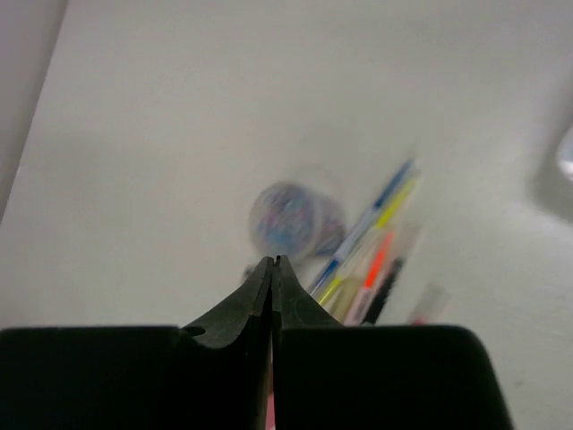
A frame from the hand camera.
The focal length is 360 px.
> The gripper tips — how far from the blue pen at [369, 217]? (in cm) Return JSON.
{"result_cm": 14}
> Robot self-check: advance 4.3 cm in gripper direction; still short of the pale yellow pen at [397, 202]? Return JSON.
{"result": true}
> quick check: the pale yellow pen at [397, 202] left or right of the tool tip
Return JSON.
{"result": "right"}
